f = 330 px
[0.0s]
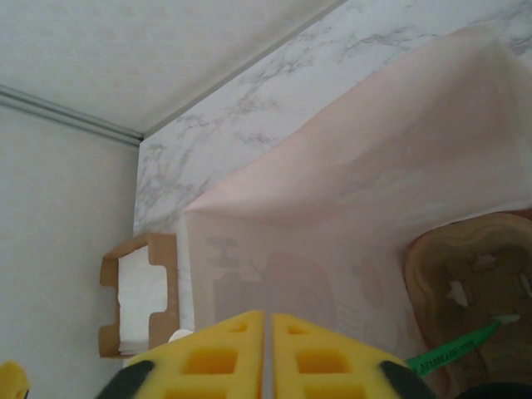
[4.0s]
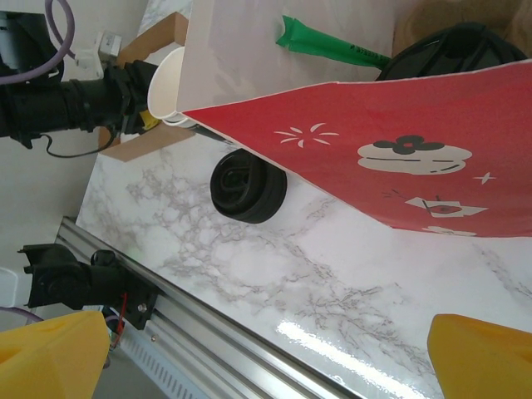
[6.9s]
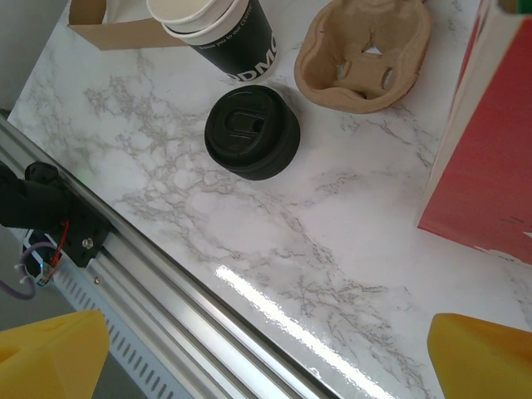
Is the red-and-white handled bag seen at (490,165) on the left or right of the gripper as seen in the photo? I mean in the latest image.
Right
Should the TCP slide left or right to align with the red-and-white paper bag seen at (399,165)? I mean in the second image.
Right
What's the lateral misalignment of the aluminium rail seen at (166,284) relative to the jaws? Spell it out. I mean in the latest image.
Left: five inches
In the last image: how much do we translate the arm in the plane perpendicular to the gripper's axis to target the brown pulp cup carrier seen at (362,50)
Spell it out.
Right: four inches, up: three inches
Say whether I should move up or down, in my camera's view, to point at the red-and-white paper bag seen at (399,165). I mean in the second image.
Up
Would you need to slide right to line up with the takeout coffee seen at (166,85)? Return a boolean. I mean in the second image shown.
False
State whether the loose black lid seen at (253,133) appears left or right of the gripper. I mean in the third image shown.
Left
